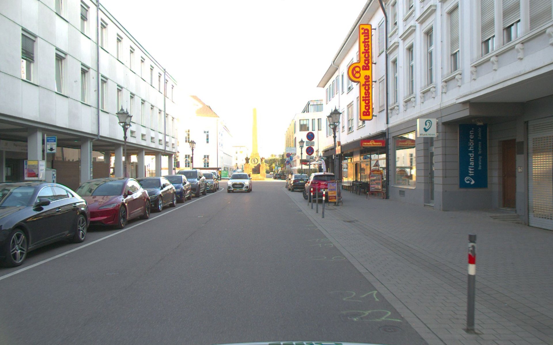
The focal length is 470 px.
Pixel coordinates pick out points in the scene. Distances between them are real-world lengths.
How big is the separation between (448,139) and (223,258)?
12.7 metres

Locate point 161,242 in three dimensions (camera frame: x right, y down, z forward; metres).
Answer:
(-2.70, 1.57, 10.54)

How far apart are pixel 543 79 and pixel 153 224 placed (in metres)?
11.7

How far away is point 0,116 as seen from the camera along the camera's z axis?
18.2 m

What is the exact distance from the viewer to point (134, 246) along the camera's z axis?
9.98m

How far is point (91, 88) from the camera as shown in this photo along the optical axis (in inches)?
1089

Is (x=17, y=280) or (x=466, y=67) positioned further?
(x=466, y=67)

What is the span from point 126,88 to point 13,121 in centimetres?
1571

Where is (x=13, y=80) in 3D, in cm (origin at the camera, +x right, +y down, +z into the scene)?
(-1095, -351, 1907)

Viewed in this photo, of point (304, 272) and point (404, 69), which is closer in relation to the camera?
point (304, 272)

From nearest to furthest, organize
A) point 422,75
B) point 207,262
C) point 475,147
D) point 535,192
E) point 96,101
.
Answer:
point 207,262 → point 535,192 → point 475,147 → point 422,75 → point 96,101

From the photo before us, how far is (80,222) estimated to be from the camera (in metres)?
10.8

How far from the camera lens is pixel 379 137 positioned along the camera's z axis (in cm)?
2644

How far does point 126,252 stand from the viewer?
9.19 m

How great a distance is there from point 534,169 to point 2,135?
24306mm

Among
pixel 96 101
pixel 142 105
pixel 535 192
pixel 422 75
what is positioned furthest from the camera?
pixel 142 105

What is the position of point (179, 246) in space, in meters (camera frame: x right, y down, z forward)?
(-2.14, 1.56, 9.85)

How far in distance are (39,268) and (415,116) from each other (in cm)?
1751

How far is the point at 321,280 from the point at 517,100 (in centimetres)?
1200

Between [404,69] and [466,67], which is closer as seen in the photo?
[466,67]

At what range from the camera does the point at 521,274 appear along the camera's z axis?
7.09m

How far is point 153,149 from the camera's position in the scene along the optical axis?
143ft

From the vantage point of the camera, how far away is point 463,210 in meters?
17.8
